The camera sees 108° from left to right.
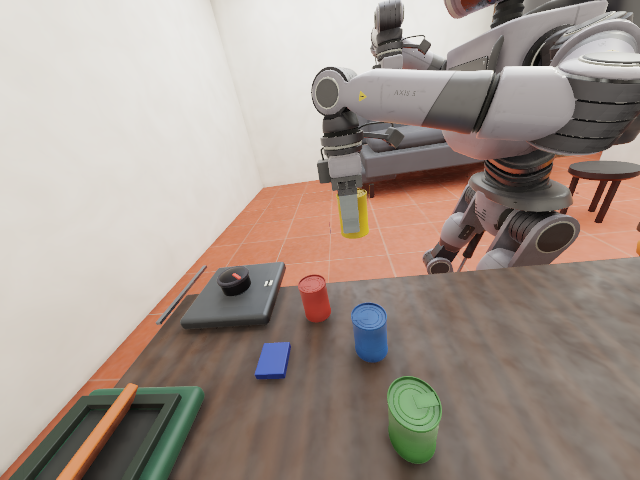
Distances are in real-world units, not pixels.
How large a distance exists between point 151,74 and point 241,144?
175.8 cm

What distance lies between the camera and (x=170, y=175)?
2198mm

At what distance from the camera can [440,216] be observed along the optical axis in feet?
7.96

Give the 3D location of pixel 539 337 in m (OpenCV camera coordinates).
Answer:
(0.352, 0.157, 0.376)

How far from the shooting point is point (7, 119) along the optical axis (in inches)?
45.48

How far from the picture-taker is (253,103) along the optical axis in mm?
3910

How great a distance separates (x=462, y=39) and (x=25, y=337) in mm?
5295

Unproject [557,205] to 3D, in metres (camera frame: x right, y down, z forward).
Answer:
(0.633, -0.092, 0.624)

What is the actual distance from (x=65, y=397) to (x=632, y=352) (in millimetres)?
2151

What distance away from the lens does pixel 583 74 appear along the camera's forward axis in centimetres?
22.2

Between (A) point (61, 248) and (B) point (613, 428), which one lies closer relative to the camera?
(B) point (613, 428)

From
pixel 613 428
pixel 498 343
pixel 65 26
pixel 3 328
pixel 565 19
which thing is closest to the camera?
pixel 613 428

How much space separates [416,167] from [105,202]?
9.951ft

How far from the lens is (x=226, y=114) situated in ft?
11.28

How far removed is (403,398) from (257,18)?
4.69 metres

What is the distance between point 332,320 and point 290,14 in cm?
444.0

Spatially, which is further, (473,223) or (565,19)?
(473,223)

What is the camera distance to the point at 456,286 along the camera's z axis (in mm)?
500

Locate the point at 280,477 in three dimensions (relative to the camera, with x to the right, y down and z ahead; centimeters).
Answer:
(-4.7, 28.4, 28.0)

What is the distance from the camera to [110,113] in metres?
1.68

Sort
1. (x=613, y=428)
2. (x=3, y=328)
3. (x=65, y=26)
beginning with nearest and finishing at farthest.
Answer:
(x=613, y=428), (x=3, y=328), (x=65, y=26)

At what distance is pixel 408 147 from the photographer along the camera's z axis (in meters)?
2.93

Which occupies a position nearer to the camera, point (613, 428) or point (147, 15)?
point (613, 428)
